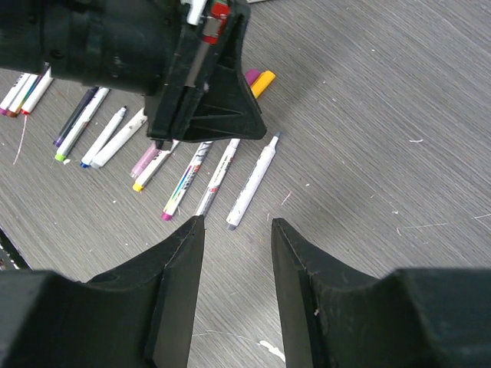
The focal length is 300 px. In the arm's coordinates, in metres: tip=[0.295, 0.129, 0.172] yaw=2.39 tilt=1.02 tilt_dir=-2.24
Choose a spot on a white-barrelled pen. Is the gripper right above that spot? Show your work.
White-barrelled pen: at (128, 130)
Going straight down, the gripper lands at: (260, 226)
Offset right in the picture ≈ -0.143 m
Offset up in the picture ≈ 0.105 m
Picture right, in the arm's axes = (cos(yaw), sin(yaw)) = (cos(2.39), sin(2.39)) = (-0.731, 0.683)
Picture up, in the arm's axes = (-sin(yaw), cos(yaw)) = (-0.683, -0.731)
Move = offset right × picture right + offset up × picture up = -0.143 × (-0.731, 0.683) + 0.105 × (-0.683, -0.731) = (0.033, -0.174) m
Target = tip + move = (0.295, 0.129) + (0.033, -0.174) = (0.328, -0.045) m
Length of the move = √(0.033² + (-0.174)²) = 0.177 m
Lined up (within 0.02 m)? 0.177 ≥ 0.02, so no
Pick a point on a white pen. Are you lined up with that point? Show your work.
White pen: at (255, 179)
Going straight down, the gripper lands at: (260, 226)
Offset right in the picture ≈ -0.004 m
Offset up in the picture ≈ 0.047 m
Picture right, in the arm's axes = (cos(yaw), sin(yaw)) = (cos(2.39), sin(2.39)) = (-0.731, 0.683)
Picture up, in the arm's axes = (-sin(yaw), cos(yaw)) = (-0.683, -0.731)
Move = offset right × picture right + offset up × picture up = -0.004 × (-0.731, 0.683) + 0.047 × (-0.683, -0.731) = (-0.029, -0.037) m
Target = tip + move = (0.295, 0.129) + (-0.029, -0.037) = (0.266, 0.092) m
Length of the move = √((-0.029)² + (-0.037)²) = 0.047 m
Lined up (within 0.02 m)? 0.047 ≥ 0.02, so no
